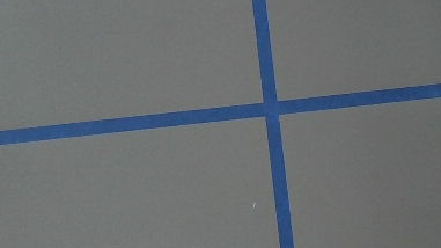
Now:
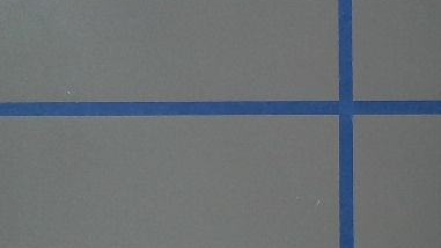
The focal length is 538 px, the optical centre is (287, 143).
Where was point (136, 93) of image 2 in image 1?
[56, 116]
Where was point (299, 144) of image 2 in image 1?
[228, 149]
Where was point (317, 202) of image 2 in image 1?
[253, 205]
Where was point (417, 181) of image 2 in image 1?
[348, 173]
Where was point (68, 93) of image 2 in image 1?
out of view
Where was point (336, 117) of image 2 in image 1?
[262, 119]
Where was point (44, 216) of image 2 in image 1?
out of view
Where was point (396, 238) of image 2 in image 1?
[334, 231]
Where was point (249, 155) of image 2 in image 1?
[179, 167]
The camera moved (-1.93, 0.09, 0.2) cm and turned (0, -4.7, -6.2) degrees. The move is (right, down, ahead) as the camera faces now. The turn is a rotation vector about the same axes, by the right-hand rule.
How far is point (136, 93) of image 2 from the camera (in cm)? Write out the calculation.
Same point in image 1: (56, 116)
Lens distortion: small
Corrected for the turn = (56, 116) rotated by (0, 4.7, 6.2) degrees = (111, 95)
Parallax in x = 111 - 136 = -25 px
Pixels from centre = 111 - 287 = -176 px
Depth = (focal length * move right - pixels from centre * move ahead) / parallax = (538 * (-1.93) - (-176) * 0.2) / (-25) = (-1038.34 - (-35.2)) / (-25) = -1003.14 / (-25) = 40.1 cm
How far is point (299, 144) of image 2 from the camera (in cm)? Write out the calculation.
Same point in image 1: (228, 149)
Lens distortion: small
Corrected for the turn = (228, 149) rotated by (0, 4.7, 6.2) degrees = (272, 145)
Parallax in x = 272 - 299 = -27 px
Pixels from centre = 272 - 287 = -15 px
Depth = (focal length * move right - pixels from centre * move ahead) / parallax = (538 * (-1.93) - (-15) * 0.2) / (-27) = (-1038.34 - (-3)) / (-27) = -1035.34 / (-27) = 38.3 cm
